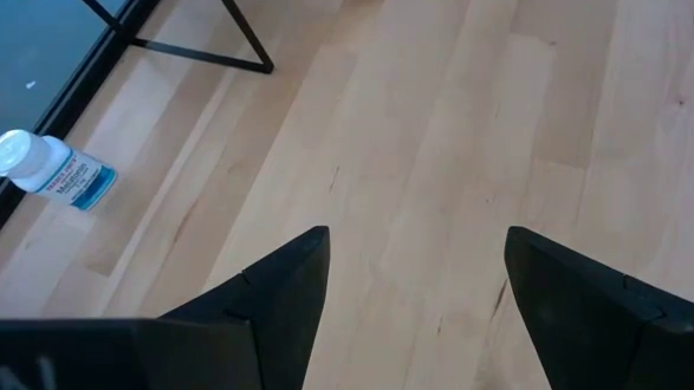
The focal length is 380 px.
Please report the left/right offset of the small bottle from the gripper.
Answer: Left 11.8 inches.
Approach-axis distance from fingertips to the small bottle, please.
Answer: 8.5 inches.
